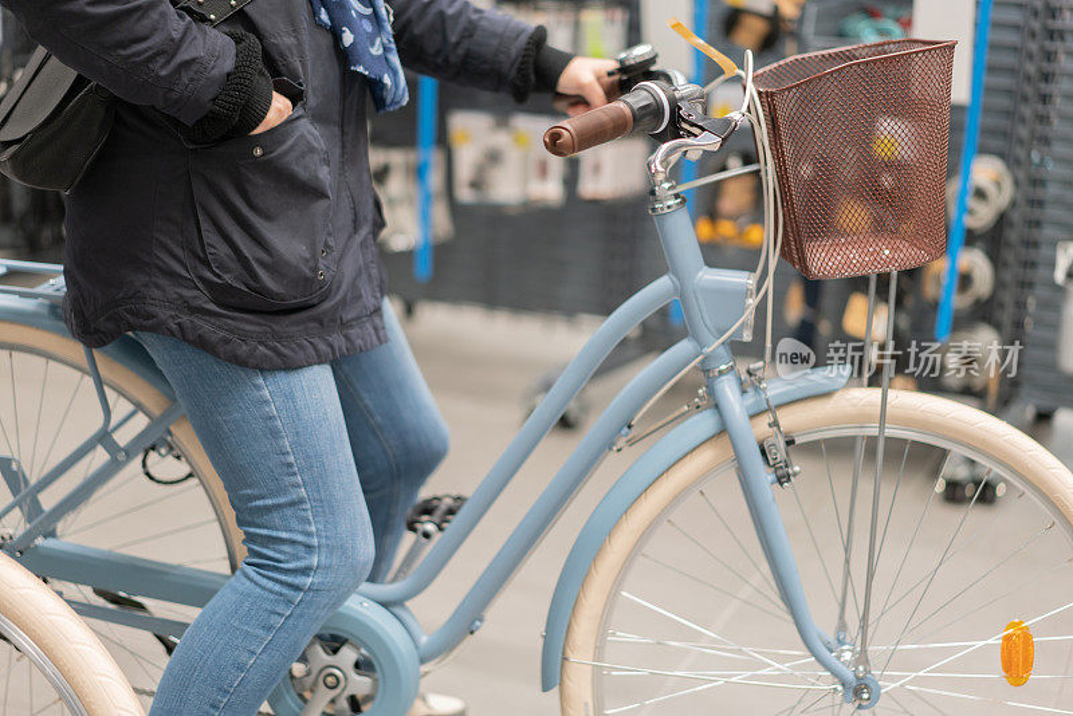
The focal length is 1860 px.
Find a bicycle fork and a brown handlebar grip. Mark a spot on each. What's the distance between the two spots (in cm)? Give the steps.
Bicycle fork: at (777, 530), depth ~ 222.1 cm
Brown handlebar grip: at (589, 129), depth ~ 199.7 cm
Difference in the image plane ~ 50.6 cm
Depth difference = 222.1 - 199.7 = 22.4 cm
Distance = sqrt(difference in the image plane**2 + depth difference**2) = sqrt(50.6**2 + 22.4**2) = 55.3 cm
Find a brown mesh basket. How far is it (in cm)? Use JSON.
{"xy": [861, 156], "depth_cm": 200.9}
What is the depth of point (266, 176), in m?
2.075
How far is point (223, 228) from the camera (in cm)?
206.6
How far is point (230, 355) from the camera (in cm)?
210.2
